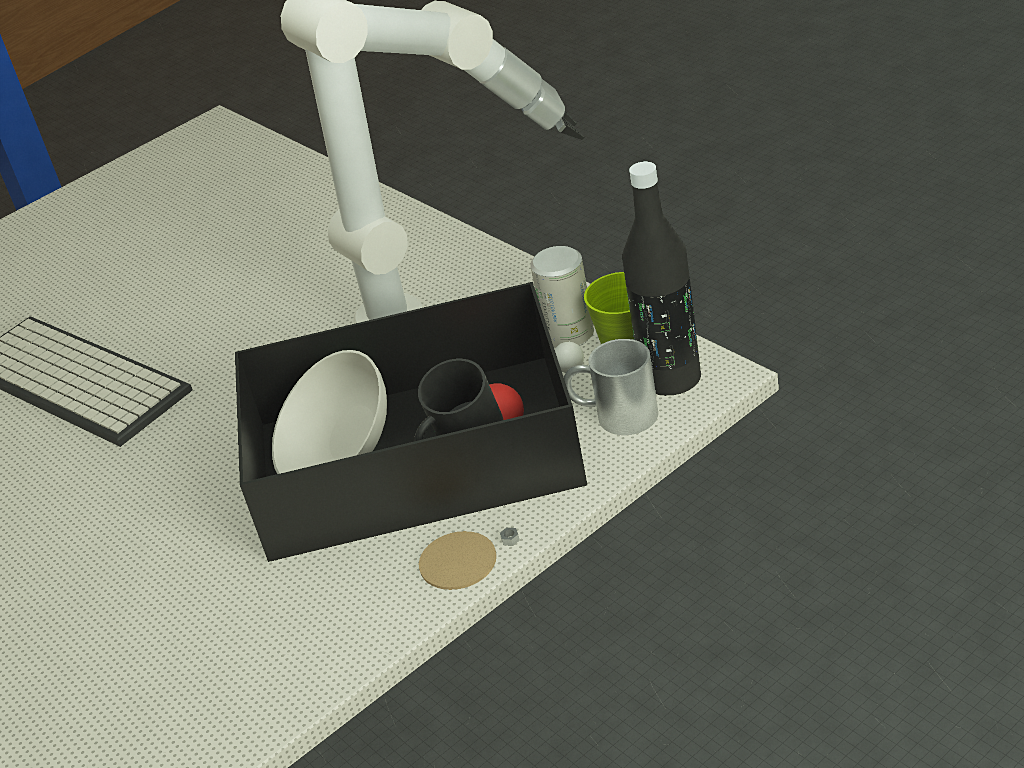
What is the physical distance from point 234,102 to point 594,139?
1.172m

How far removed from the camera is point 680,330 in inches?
73.29

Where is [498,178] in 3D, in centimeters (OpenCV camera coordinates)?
(-3.4, -52.4, 398.0)

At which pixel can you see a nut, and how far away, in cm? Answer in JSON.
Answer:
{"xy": [508, 539], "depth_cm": 174.9}

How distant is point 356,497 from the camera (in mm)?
1767

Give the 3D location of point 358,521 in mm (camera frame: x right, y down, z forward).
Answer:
(-176, 158, 1789)

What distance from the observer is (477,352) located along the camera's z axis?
6.535 feet

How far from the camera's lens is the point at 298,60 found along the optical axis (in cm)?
473.4

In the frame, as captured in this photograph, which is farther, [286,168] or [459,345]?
[286,168]

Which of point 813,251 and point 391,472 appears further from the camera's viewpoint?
point 813,251

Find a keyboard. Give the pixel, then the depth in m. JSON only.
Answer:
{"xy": [84, 381], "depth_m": 2.127}

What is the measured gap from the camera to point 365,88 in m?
4.509

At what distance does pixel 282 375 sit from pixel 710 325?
5.112ft

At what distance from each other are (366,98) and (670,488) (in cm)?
194.3

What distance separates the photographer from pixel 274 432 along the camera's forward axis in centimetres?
191.1

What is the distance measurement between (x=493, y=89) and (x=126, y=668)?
89.9 centimetres

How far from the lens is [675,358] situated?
1882 millimetres

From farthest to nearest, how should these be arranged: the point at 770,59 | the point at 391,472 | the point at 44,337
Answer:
the point at 770,59 → the point at 44,337 → the point at 391,472

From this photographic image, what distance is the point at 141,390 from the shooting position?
2087mm
